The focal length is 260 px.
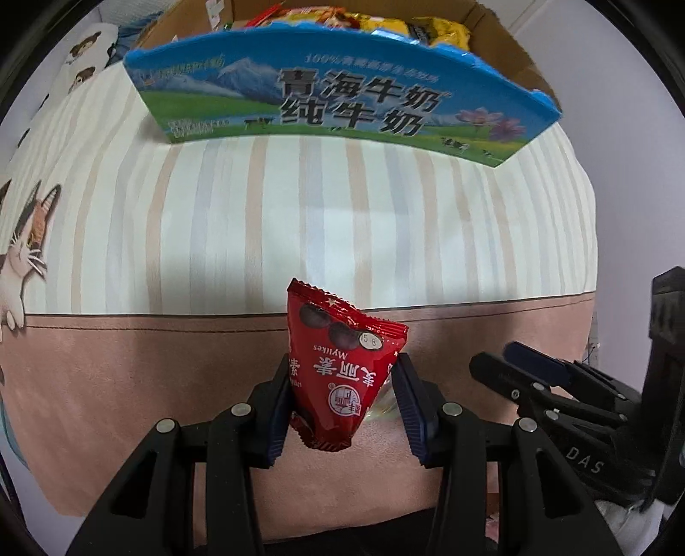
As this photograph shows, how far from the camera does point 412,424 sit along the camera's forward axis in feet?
0.27

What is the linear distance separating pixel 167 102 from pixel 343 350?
0.22 meters

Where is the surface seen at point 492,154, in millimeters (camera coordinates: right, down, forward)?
(162, -150, 228)

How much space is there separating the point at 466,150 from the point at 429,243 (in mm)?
115

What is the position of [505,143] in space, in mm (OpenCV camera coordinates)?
(164, -150, 201)

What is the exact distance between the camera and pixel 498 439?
6.4 centimetres

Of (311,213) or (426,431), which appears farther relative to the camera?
(311,213)

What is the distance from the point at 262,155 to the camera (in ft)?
0.65

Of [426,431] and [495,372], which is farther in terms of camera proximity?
[495,372]

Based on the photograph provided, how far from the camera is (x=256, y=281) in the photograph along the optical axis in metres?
0.19

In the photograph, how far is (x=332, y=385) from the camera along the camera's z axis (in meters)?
0.09

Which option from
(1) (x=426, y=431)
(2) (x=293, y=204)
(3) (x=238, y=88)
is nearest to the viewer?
(1) (x=426, y=431)

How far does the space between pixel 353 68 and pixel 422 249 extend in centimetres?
16.1

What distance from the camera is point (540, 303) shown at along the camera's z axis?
27.3cm

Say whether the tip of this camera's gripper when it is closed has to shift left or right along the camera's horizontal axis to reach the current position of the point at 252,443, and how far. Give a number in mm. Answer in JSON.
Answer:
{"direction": "left", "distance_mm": 28}

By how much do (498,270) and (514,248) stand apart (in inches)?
1.80

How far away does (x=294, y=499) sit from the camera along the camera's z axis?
0.19m

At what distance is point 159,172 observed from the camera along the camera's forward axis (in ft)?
0.57

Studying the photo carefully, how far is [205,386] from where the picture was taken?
6.97 inches

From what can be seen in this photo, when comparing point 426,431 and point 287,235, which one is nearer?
point 426,431

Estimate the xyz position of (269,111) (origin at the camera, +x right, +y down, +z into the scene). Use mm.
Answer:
(-61, -143, 168)

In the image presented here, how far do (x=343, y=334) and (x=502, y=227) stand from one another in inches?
10.30

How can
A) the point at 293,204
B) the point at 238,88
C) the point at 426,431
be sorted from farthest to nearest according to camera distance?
the point at 293,204 > the point at 238,88 > the point at 426,431

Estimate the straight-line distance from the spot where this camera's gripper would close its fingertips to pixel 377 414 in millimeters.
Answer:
121

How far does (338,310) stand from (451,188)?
0.21 meters

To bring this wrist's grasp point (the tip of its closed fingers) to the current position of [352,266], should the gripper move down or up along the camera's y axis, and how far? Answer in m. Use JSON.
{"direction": "up", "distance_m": 0.054}

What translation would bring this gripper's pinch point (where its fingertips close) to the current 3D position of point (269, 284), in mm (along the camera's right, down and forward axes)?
(-56, -40, 61)
